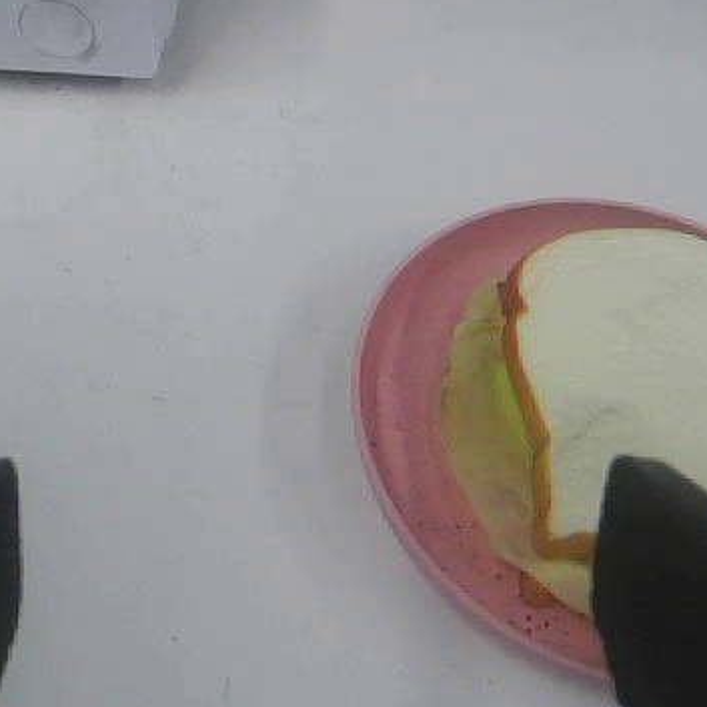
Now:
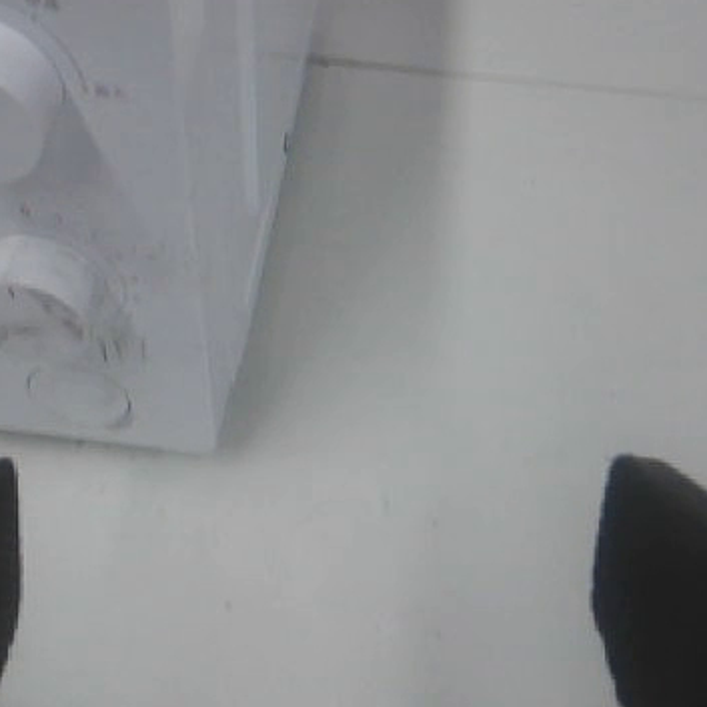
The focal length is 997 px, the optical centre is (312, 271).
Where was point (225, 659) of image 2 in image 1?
[172, 202]
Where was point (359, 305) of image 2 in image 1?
[260, 4]
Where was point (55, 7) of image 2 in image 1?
out of view
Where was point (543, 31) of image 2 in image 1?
out of view
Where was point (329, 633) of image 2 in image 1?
[242, 187]
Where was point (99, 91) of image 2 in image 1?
out of view
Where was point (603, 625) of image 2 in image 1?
on the gripper
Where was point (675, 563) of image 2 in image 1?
on the gripper
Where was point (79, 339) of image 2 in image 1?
out of view
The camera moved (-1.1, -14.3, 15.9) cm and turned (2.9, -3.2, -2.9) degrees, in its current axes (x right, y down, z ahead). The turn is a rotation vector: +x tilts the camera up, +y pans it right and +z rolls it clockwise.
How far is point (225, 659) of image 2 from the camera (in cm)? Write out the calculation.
In image 1: (172, 202)
Lens distortion: small
Without the rotation = (172, 202) rotated by (-2.9, 3.2, 2.9) degrees = (231, 247)
Shift in y = 247 - 659 = -412 px
Pixels from centre = 247 - 271 = -24 px
Depth = (focal length * move down - pixels from centre * move ahead) / shift = (997 * (-14.3) - (-24) * 15.9) / (-412) = (-14257.1 - (-381.6)) / (-412) = -13875.5 / (-412) = 33.7 cm
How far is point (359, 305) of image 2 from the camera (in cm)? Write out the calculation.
In image 1: (260, 4)
Lens distortion: small
Without the rotation = (260, 4) rotated by (-2.9, 3.2, 2.9) degrees = (328, 57)
Shift in y = 57 - 305 = -248 px
Pixels from centre = 57 - 271 = -214 px
Depth = (focal length * move down - pixels from centre * move ahead) / shift = (997 * (-14.3) - (-214) * 15.9) / (-248) = (-14257.1 - (-3402.6)) / (-248) = -10854.5 / (-248) = 43.8 cm
